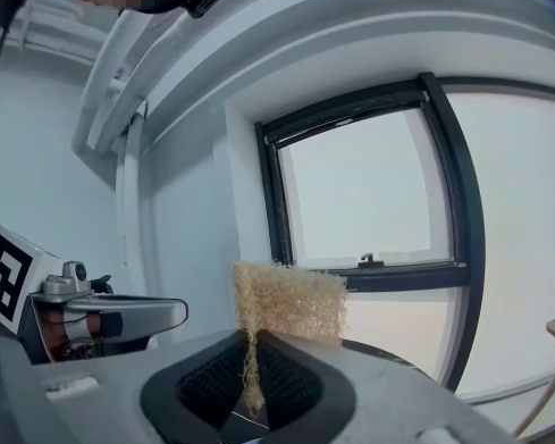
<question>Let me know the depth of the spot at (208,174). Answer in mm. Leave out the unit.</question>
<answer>754</answer>
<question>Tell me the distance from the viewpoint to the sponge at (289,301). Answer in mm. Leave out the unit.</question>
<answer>97</answer>
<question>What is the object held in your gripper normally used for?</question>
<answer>It is normally used for scrubbing or cleaning surfaces.</answer>
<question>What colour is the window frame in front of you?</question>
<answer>The window frame is black.</answer>
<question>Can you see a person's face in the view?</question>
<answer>No, there isn't one.</answer>
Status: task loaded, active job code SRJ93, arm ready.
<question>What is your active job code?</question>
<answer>My active job code is SRJ93.</answer>
